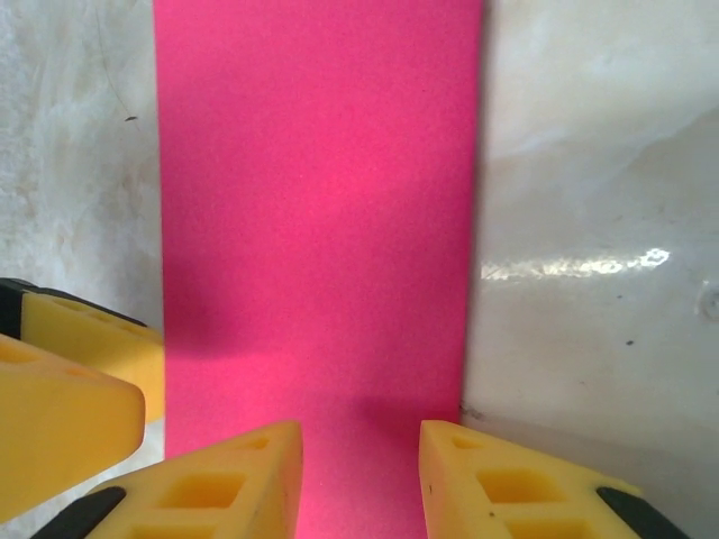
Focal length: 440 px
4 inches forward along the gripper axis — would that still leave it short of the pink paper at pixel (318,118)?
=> No
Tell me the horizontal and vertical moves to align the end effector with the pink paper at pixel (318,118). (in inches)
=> It needs 0.4 inches left and 2.4 inches up.
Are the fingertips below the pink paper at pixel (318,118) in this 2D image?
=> Yes.
